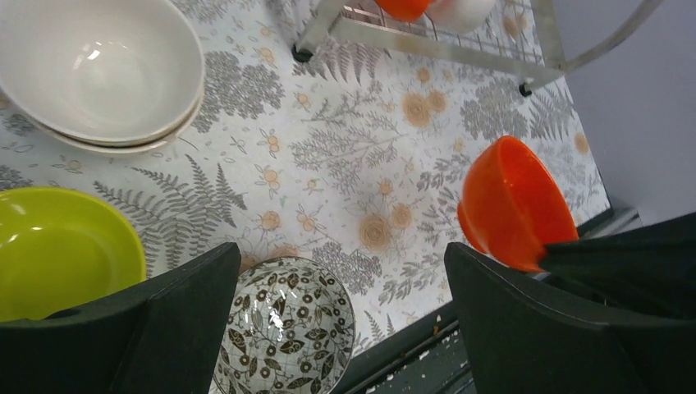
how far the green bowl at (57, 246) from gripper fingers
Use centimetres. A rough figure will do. 23 centimeters
